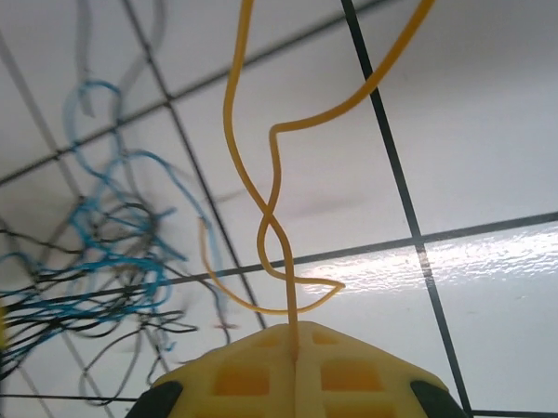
Seen from the camera, the spot at (540, 329) lies further off than the spot at (524, 66) by about 3.0 centimeters.
The range offset of the spot at (44, 136) beyond the spot at (488, 276) is 7.7 centimeters.
The depth of the spot at (274, 282) is 20.6 centimeters.
In camera coordinates, the spot at (220, 192) has a depth of 19.8 centimeters.
The estimated depth of the spot at (184, 116) from the camera is 19.0 centimeters.
